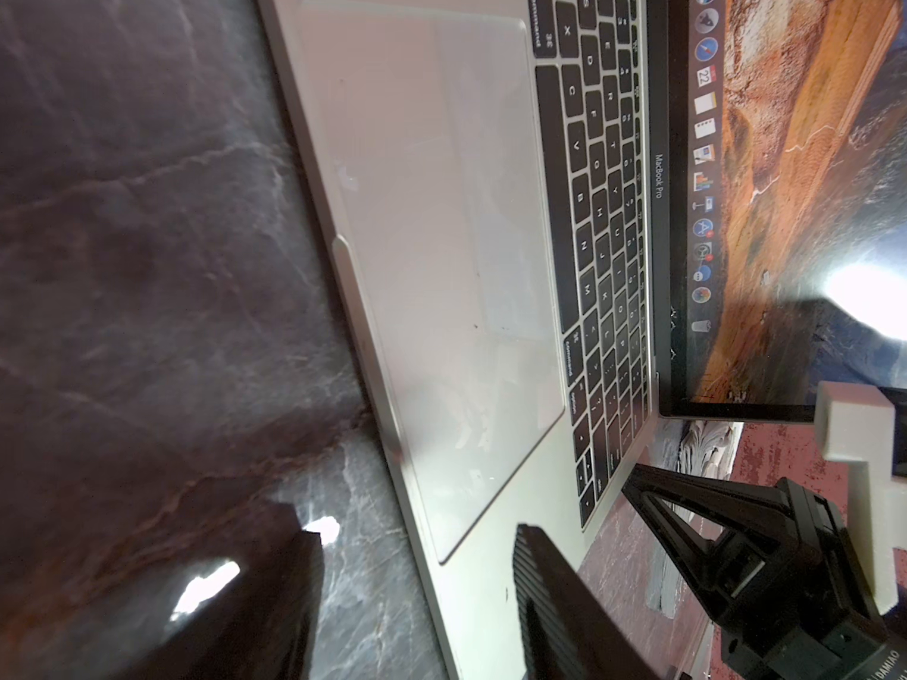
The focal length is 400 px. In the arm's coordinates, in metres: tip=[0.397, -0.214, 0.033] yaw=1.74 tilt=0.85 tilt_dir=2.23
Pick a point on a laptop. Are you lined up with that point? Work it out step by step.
Laptop: pixel (439, 214)
Spot straight below the gripper: (367, 513)
Offset right in the picture ≈ 0.020 m
Offset up in the picture ≈ 0.076 m
Picture right, in the arm's axes = (cos(yaw), sin(yaw)) = (cos(1.74), sin(1.74)) = (-0.168, 0.986)
Picture up, in the arm's axes = (-sin(yaw), cos(yaw)) = (-0.986, -0.168)
Move = offset right * picture right + offset up * picture up = 0.020 * (-0.168, 0.986) + 0.076 * (-0.986, -0.168) = (-0.078, 0.007) m
Goal = tip + move = (0.397, -0.214) + (-0.078, 0.007) = (0.319, -0.207) m
Distance to move = sqrt((-0.078)^2 + 0.007^2) = 0.078 m
Lined up (within 0.02 m)? 0.078 >= 0.02, so no
